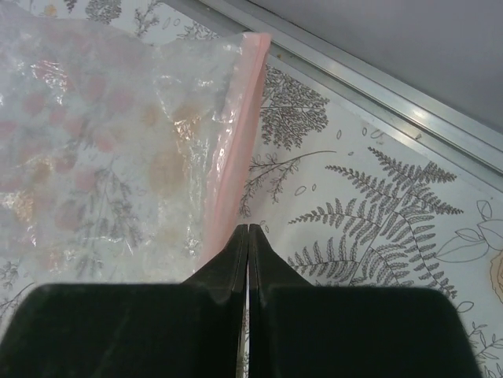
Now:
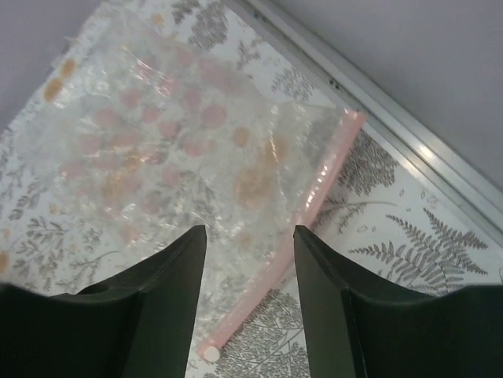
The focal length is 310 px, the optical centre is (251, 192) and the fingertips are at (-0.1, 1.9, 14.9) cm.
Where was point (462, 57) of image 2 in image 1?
out of view
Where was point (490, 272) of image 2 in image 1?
[466, 209]
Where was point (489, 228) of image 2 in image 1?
[451, 154]
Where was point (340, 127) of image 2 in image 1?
[241, 57]
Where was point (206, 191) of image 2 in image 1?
[121, 188]
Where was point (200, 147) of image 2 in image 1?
[110, 139]
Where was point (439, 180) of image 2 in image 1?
[380, 109]
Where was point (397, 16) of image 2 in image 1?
out of view
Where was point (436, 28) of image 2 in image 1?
out of view
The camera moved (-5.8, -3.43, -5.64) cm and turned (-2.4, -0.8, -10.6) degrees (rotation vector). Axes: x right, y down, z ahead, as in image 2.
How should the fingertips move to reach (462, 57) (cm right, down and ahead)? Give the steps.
Same point in image 1: out of view, so can't triangulate
Depth by eye ≈ 18.5 cm
Right of the camera ≈ 12.8 cm
Down from the camera ≈ -8.2 cm
Offset = (right, down, depth) − fingertips = (12.8, -8.2, 18.5) − (-0.1, 1.9, 14.9) = (12.9, -10.1, 3.6) cm
Between the fingers? no
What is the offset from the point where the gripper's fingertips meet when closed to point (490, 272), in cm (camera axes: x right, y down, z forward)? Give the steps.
Same point in image 1: (466, 209)
Lens distortion: small
Without the rotation = (466, 209) rotated by (2.4, 0.8, 10.6) degrees = (466, 236)
Shift in y = 236 − 272 = -36 px
Pixels from centre = 236 − 192 = 44 px
Depth = (focal length × move down − pixels from centre × move ahead) / shift = (310 × (-3.43) − 44 × (-5.64)) / (-36) = (-1063.3 − (-248.16)) / (-36) = -815.14 / (-36) = 22.6 cm
Right of the camera ≈ 17.7 cm
Down from the camera ≈ 5.9 cm
Offset = (right, down, depth) − fingertips = (17.7, 5.9, 22.6) − (-0.1, 1.9, 14.9) = (17.8, 4.0, 7.7) cm
Between the fingers? no
